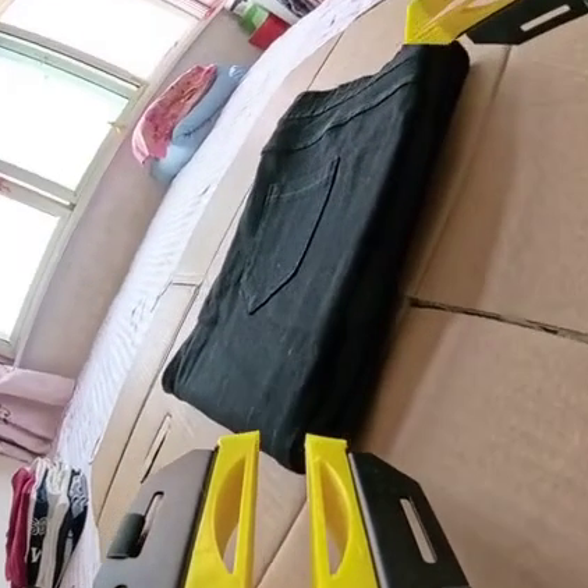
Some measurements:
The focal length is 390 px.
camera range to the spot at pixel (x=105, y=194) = 8.1 feet.
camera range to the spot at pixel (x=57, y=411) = 7.0 feet.
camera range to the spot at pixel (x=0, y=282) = 7.8 feet.
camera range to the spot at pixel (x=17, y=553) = 2.4 feet.
